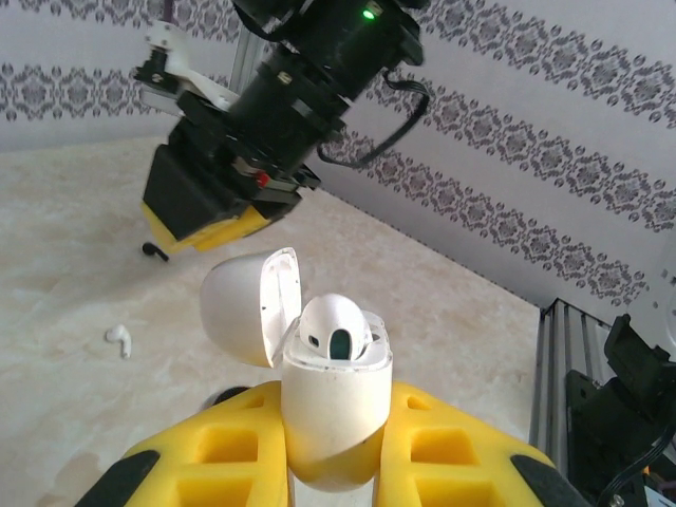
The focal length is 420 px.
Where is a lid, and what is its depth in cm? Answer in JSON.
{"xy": [249, 295], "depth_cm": 7.2}
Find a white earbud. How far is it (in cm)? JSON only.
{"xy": [334, 326], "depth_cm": 7.0}
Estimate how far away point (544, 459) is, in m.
0.061
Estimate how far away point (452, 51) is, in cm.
67.4
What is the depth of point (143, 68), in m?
0.267
